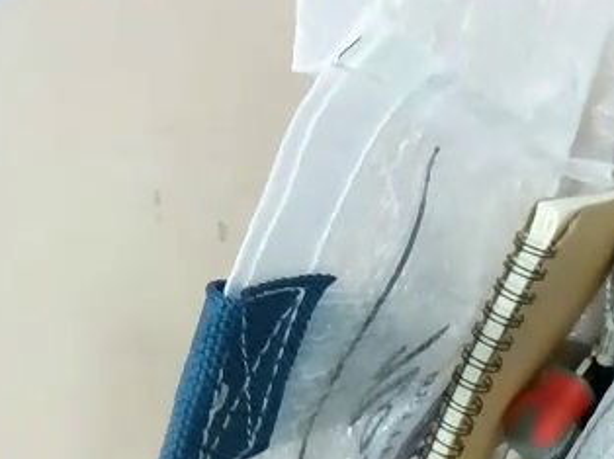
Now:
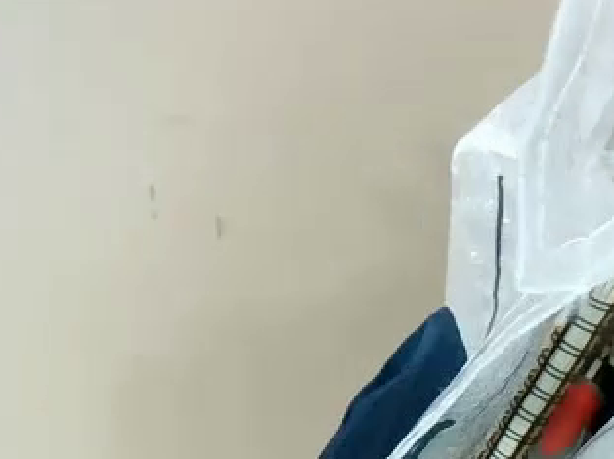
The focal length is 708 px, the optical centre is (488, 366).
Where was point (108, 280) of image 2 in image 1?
[114, 285]
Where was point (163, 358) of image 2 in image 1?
[167, 361]
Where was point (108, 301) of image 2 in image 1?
[114, 306]
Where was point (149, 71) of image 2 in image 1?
[155, 83]
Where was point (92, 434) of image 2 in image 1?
[97, 437]
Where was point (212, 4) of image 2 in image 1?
[216, 20]
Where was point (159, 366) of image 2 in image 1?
[163, 369]
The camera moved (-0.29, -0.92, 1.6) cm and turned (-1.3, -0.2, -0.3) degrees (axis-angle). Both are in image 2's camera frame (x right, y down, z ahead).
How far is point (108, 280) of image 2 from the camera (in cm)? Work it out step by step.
Match in image 1: (114, 285)
Lens distortion: too large to triangulate
Estimated depth ≈ 43.4 cm
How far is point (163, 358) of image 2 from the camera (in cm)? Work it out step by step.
Match in image 1: (167, 361)
Lens distortion: too large to triangulate
Estimated depth ≈ 44.1 cm
